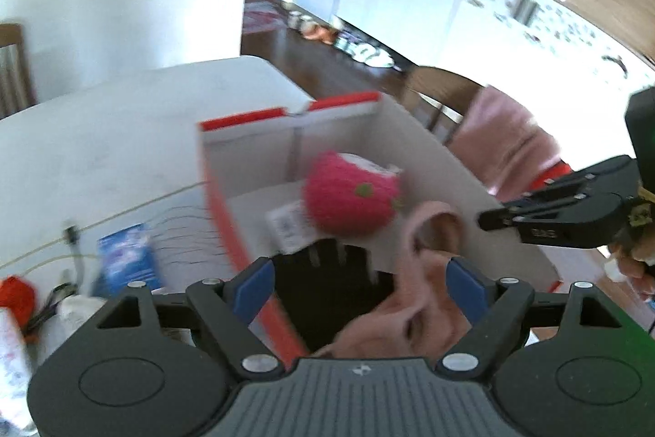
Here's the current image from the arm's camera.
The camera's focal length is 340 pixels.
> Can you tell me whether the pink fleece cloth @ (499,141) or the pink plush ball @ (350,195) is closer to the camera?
pink plush ball
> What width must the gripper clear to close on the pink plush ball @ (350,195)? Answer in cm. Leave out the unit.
9.1
